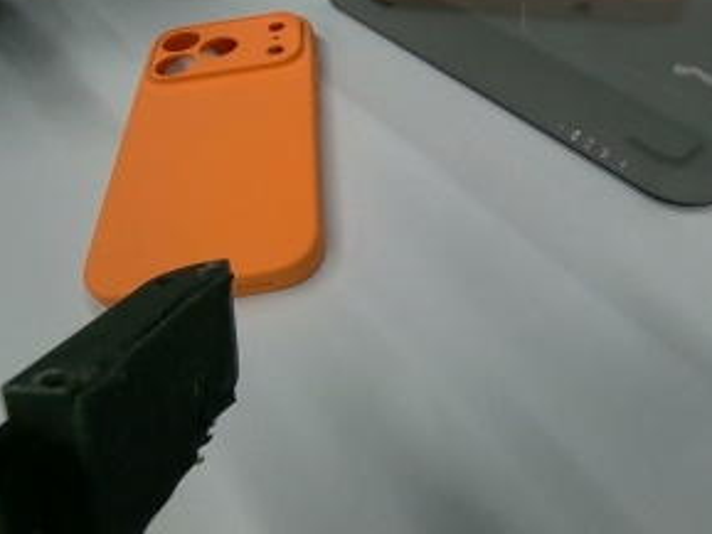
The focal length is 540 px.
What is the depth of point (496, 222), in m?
0.18
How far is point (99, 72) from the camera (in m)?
0.26
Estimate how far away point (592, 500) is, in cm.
12.6
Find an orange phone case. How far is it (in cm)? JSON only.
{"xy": [213, 195], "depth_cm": 18.2}
